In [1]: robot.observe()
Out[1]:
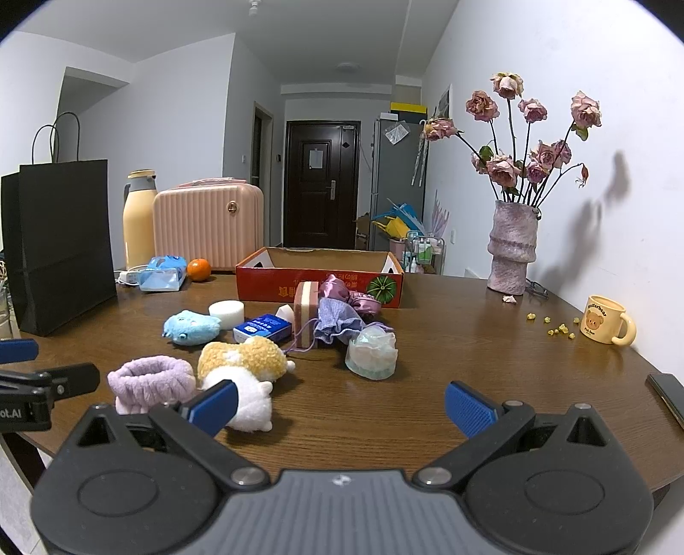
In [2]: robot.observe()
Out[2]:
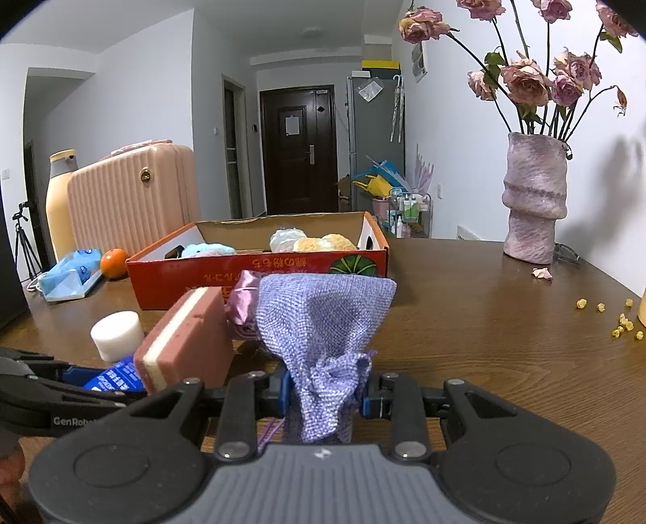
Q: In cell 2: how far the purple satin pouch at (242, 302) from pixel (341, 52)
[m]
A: 4.73
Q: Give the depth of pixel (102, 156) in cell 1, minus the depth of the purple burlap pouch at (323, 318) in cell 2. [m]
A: 2.45
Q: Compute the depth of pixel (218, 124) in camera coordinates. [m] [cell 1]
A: 2.51
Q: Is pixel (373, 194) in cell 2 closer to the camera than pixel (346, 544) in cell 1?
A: no
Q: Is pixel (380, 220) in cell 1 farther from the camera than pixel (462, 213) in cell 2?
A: yes
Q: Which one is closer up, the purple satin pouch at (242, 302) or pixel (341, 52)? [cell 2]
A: purple satin pouch at (242, 302)
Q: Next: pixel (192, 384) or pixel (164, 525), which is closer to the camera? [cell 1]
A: pixel (164, 525)
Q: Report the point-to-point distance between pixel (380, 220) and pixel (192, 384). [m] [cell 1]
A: 3.00
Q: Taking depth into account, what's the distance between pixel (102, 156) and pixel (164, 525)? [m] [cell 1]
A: 4.17
